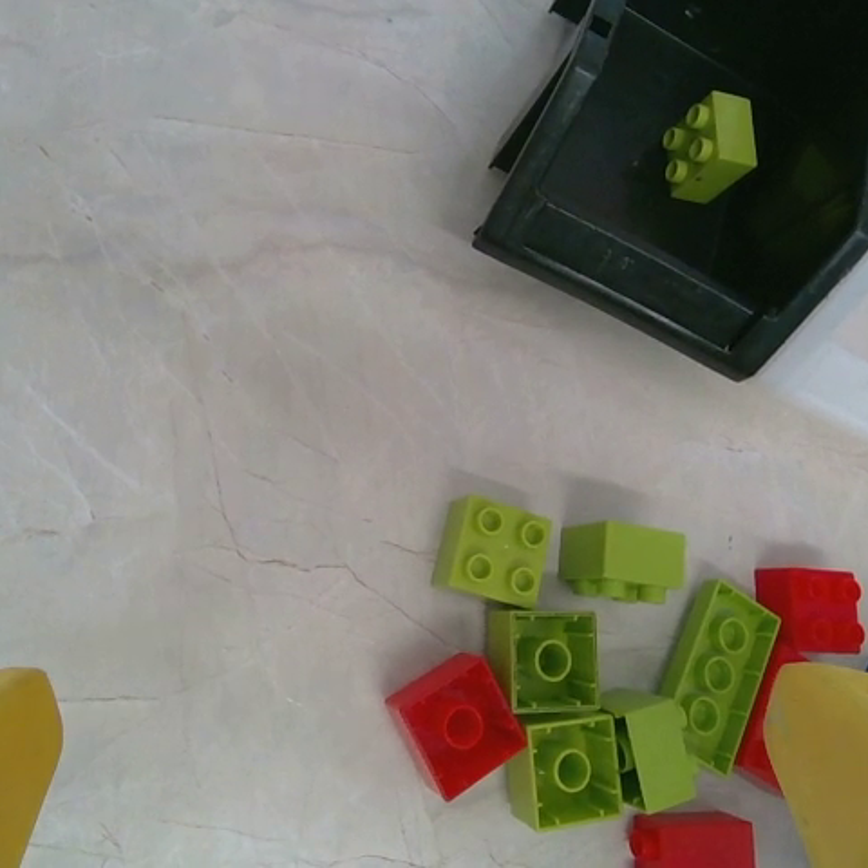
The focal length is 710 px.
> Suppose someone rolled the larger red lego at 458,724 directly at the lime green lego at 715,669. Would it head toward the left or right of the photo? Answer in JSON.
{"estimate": "right"}
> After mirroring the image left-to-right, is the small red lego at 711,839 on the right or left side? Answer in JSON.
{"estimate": "left"}
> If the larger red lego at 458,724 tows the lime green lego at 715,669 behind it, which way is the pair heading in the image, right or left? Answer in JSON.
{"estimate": "left"}
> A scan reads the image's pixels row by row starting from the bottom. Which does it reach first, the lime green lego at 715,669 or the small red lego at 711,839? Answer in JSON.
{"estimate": "the small red lego"}
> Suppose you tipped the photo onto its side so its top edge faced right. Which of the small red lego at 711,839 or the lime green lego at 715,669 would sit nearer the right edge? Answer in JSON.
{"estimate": "the lime green lego"}
